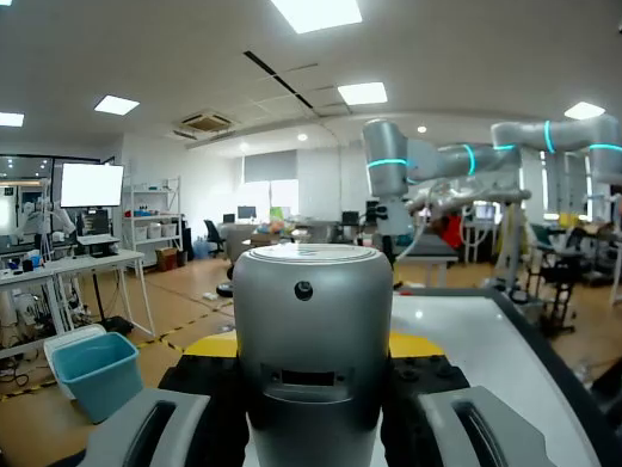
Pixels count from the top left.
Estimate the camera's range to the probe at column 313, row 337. 0.2 ft
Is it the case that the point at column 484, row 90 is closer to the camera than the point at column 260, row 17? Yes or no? no
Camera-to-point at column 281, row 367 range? 0.2 ft
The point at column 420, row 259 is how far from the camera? 5.0 ft
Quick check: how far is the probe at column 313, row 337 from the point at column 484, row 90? 12.3 ft
